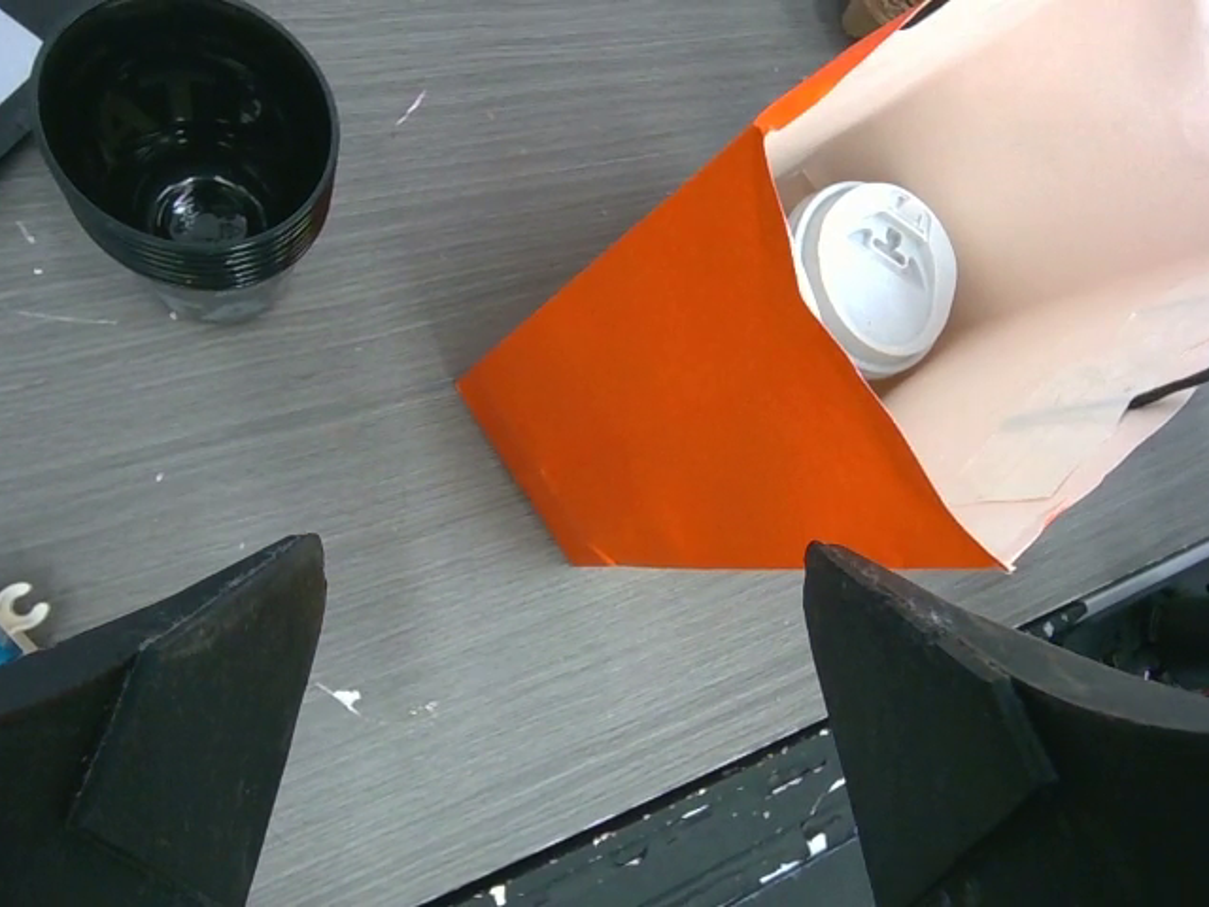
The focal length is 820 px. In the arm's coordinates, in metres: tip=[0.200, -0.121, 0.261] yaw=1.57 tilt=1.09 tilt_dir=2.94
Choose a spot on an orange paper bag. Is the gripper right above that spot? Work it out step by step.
Orange paper bag: at (1128, 140)
Spot straight below the gripper: (380, 589)
Gap right in the picture: about 0.233 m
Gap up in the picture: about 0.158 m
Picture right, in the arm's axes = (cos(yaw), sin(yaw)) = (cos(1.57), sin(1.57)) = (0.001, 1.000)
Picture up, in the arm's axes = (-sin(yaw), cos(yaw)) = (-1.000, 0.001)
Move = gap right * picture right + gap up * picture up = 0.233 * (0.001, 1.000) + 0.158 * (-1.000, 0.001) = (-0.158, 0.233) m
Target = tip + move = (0.200, -0.121) + (-0.158, 0.233) = (0.042, 0.112) m
Length of the move = sqrt((-0.158)^2 + 0.233^2) = 0.282 m
Lined up (within 0.02 m)? 0.282 >= 0.02, so no
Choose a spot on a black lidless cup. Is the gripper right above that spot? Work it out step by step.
Black lidless cup: at (184, 104)
Spot straight below the gripper: (380, 589)
Gap right in the picture: about -0.091 m
Gap up in the picture: about 0.176 m
Picture right, in the arm's axes = (cos(yaw), sin(yaw)) = (cos(1.57), sin(1.57)) = (0.001, 1.000)
Picture up, in the arm's axes = (-sin(yaw), cos(yaw)) = (-1.000, 0.001)
Move = gap right * picture right + gap up * picture up = -0.091 * (0.001, 1.000) + 0.176 * (-1.000, 0.001) = (-0.176, -0.091) m
Target = tip + move = (0.200, -0.121) + (-0.176, -0.091) = (0.024, -0.212) m
Length of the move = sqrt((-0.176)^2 + (-0.091)^2) = 0.198 m
Lined up (within 0.02 m)? 0.198 >= 0.02, so no
